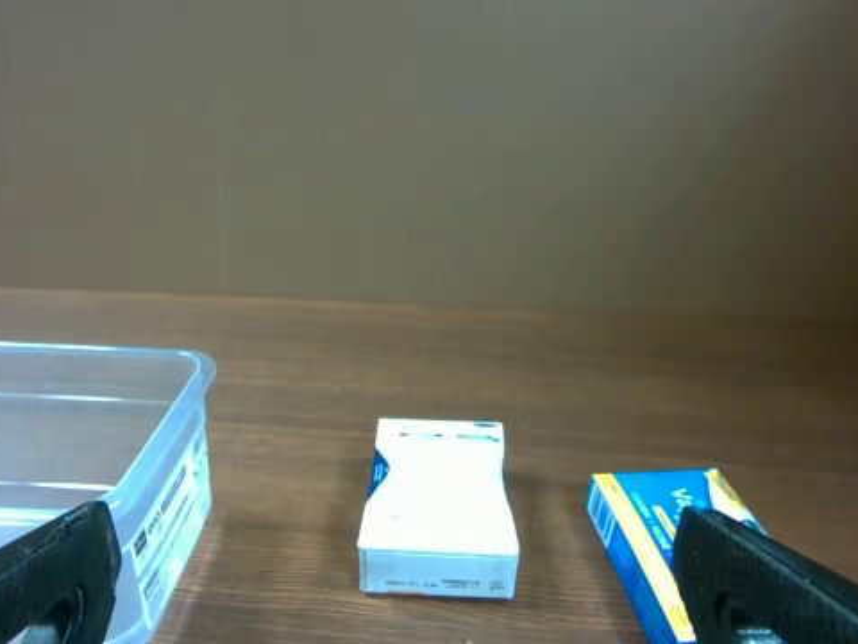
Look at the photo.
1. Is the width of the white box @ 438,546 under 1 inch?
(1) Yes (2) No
(2)
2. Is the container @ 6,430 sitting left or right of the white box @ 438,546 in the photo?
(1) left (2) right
(1)
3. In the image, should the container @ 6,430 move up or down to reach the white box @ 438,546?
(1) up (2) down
(2)
